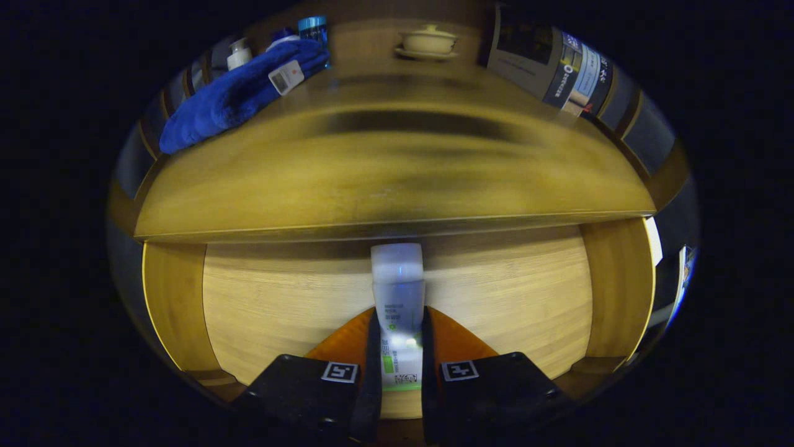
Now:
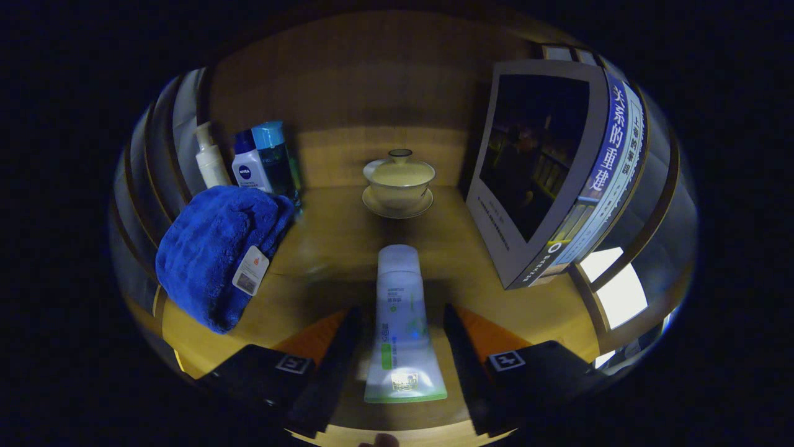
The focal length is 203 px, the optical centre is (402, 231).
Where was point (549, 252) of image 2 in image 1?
[566, 71]
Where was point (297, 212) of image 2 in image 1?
[327, 68]
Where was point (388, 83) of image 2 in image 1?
out of view
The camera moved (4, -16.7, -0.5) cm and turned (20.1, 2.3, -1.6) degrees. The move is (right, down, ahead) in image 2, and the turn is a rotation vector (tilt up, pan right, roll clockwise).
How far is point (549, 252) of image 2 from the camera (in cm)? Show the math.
In image 1: (566, 71)
Lens distortion: too large to triangulate
Estimated depth ≈ 14.6 cm
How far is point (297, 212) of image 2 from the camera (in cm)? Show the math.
In image 1: (327, 68)
Lens distortion: too large to triangulate
Estimated depth ≈ 27.0 cm
